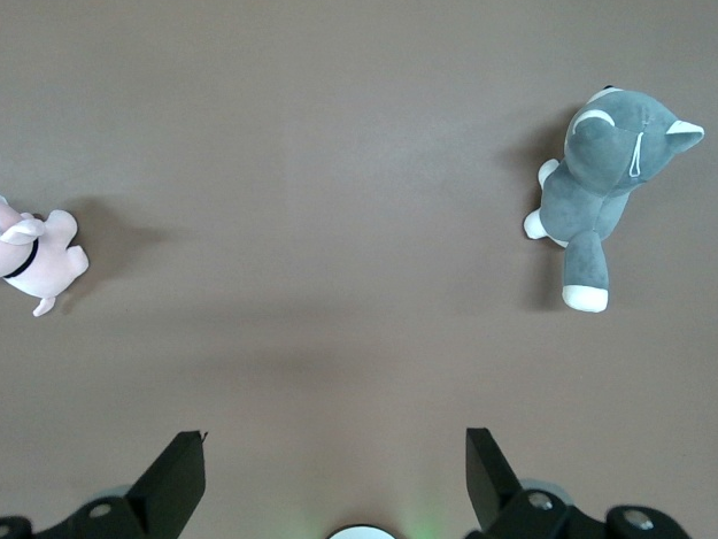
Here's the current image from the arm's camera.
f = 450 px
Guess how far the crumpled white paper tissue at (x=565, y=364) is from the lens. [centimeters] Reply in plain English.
I don't see the crumpled white paper tissue anywhere in the frame.
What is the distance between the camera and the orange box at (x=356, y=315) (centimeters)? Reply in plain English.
I can't answer that: there isn't an orange box in the photo.
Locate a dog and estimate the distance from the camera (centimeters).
(x=602, y=191), 52.0 cm
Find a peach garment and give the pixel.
I can't answer that: there isn't a peach garment in the photo.
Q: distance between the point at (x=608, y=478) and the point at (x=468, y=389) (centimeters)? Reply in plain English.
The point at (x=468, y=389) lies at a distance from the point at (x=608, y=478) of about 26.9 cm.
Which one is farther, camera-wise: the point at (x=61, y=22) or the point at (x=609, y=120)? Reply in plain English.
Measured from the camera, the farther of the point at (x=61, y=22) and the point at (x=609, y=120) is the point at (x=61, y=22).
